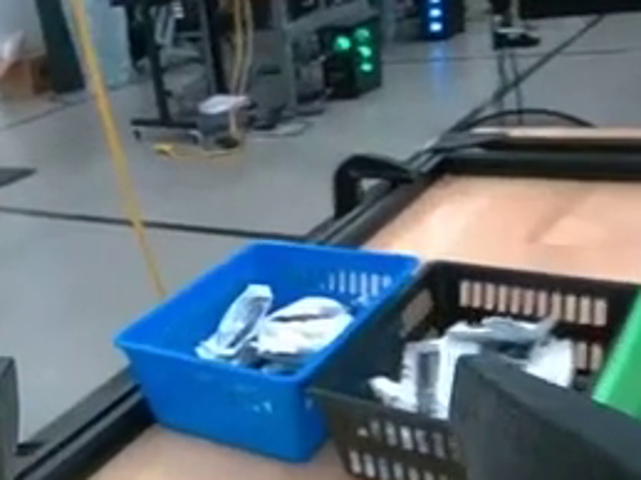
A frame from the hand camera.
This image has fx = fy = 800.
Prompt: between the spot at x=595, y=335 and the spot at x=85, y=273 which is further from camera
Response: The spot at x=85, y=273 sits farther back.

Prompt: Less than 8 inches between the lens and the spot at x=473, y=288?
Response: No

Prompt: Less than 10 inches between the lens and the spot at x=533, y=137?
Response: No

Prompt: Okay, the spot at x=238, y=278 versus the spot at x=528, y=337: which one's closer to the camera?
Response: The spot at x=528, y=337 is closer.

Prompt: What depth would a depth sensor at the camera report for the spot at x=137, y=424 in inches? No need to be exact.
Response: That's 16 inches.

